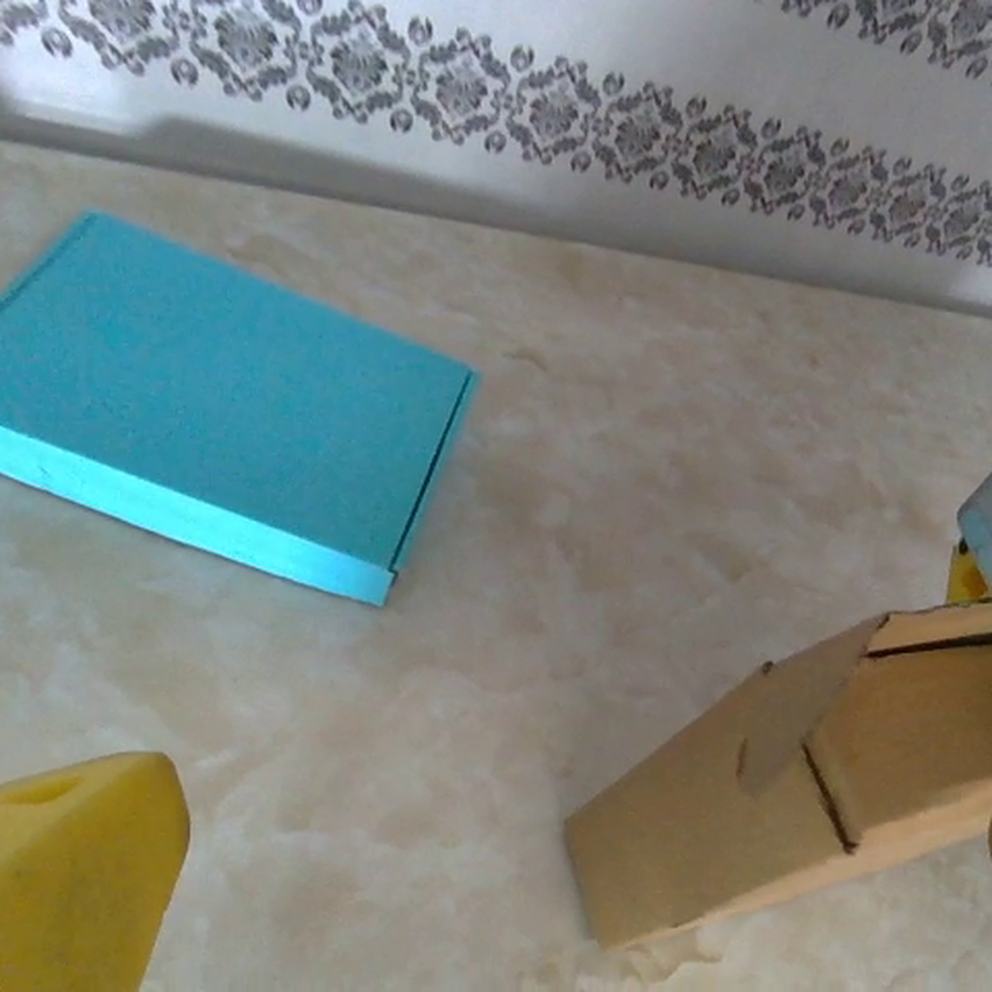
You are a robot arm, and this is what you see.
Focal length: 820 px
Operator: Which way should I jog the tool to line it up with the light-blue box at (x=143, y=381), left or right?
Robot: left
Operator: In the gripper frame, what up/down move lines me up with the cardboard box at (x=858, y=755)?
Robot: down 7.7 cm
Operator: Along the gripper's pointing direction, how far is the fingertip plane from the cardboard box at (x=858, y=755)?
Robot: 8.9 cm
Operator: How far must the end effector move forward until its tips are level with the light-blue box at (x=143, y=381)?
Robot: 26.1 cm
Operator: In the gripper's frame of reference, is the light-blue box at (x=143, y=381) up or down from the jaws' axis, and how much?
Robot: down 3.2 cm
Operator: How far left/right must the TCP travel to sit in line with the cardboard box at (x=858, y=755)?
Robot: right 6.9 cm
